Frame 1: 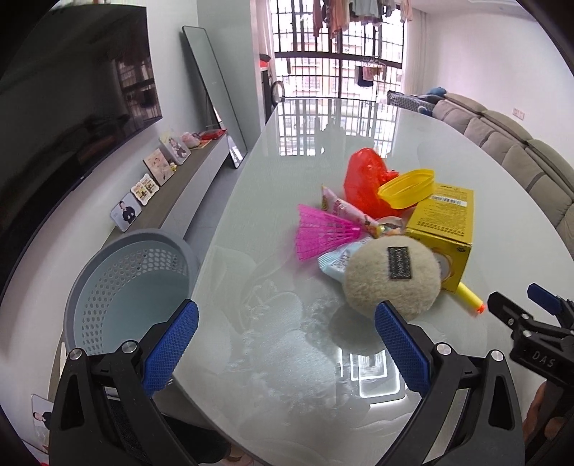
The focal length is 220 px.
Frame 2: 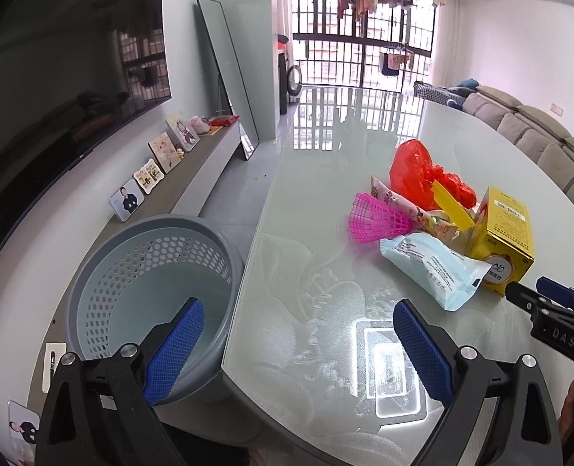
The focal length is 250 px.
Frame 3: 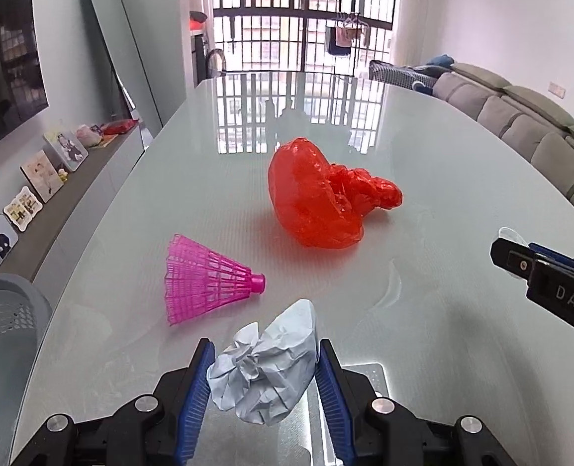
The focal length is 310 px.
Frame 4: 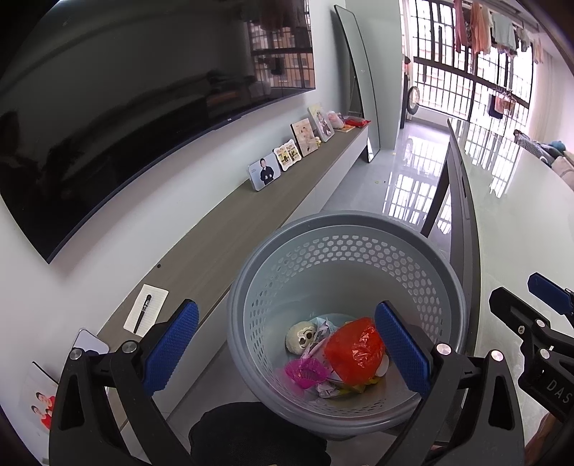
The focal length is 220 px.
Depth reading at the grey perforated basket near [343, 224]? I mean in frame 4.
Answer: 29.8 centimeters
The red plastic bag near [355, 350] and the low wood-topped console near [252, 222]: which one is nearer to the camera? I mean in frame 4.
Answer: The red plastic bag
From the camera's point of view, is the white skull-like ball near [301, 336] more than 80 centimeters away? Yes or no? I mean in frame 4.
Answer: No
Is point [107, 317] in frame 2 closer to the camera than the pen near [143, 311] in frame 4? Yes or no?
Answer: Yes
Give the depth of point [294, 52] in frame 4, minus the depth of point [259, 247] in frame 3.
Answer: 52.9 centimeters
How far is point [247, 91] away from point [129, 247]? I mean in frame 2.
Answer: 213.5 centimeters
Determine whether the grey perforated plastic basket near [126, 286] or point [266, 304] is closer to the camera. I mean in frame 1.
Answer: Point [266, 304]
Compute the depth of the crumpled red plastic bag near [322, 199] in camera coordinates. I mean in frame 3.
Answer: 22.4 centimeters
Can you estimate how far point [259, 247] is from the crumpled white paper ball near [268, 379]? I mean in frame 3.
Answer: 17.7 centimeters
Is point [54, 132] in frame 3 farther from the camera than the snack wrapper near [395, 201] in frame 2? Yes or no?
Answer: Yes
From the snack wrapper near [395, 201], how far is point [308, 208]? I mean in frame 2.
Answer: 10.7 centimeters
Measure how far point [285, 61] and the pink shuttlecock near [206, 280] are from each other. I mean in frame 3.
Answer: 407.8 centimeters
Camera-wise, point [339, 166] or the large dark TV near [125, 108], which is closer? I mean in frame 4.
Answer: The large dark TV near [125, 108]
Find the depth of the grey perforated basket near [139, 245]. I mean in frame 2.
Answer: 33.9 centimeters
